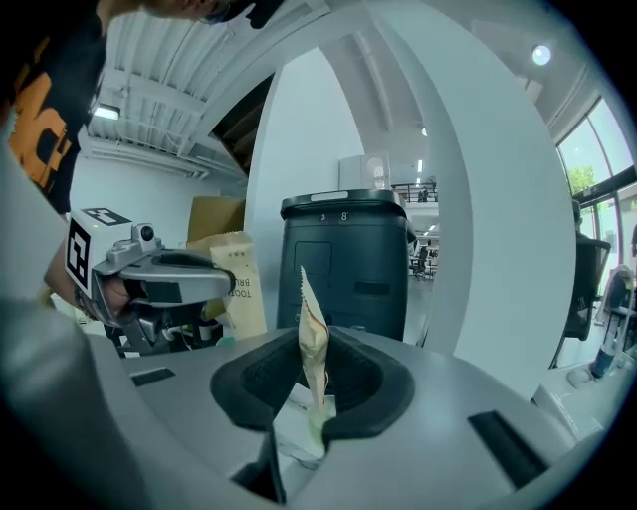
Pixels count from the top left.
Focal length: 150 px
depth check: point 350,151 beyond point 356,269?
Yes.
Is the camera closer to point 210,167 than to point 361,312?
No.
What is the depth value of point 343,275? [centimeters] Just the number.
50.8
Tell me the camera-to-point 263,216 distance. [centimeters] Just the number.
73.4
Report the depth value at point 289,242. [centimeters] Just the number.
60.1
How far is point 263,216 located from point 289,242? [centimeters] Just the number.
25.5
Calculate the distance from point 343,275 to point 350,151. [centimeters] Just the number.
183.0
